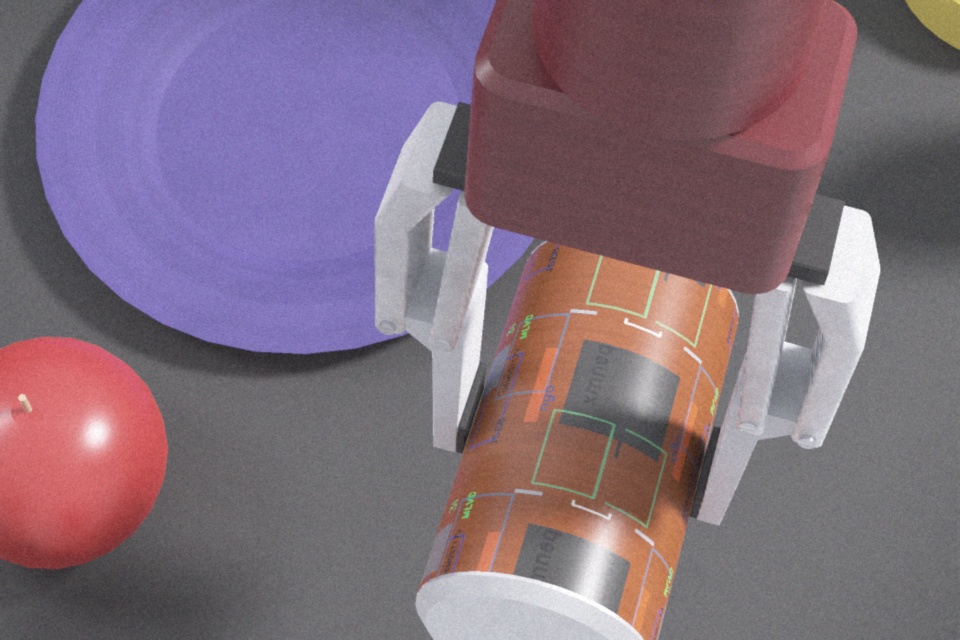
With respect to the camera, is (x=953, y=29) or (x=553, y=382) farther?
(x=953, y=29)

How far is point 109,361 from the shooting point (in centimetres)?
70.2

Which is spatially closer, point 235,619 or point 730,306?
point 730,306

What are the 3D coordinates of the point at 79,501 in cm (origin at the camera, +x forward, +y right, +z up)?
(67.7, -13.8, -6.3)

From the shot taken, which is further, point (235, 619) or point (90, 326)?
point (90, 326)

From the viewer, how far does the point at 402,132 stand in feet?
2.667

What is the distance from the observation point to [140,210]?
79.0 cm

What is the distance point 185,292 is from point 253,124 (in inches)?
3.41

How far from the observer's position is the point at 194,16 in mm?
834

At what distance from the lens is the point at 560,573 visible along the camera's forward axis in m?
0.505

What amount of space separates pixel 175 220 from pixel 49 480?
0.155m

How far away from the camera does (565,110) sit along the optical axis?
0.395 metres

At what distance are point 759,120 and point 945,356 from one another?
1.340ft

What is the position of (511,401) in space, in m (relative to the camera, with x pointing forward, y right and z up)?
(0.541, 0.009, -0.023)

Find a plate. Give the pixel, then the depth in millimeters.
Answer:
[249,155], 808 millimeters

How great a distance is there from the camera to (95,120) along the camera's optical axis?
0.806 meters

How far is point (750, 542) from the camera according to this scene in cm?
73.8

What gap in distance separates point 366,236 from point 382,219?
1.076 feet
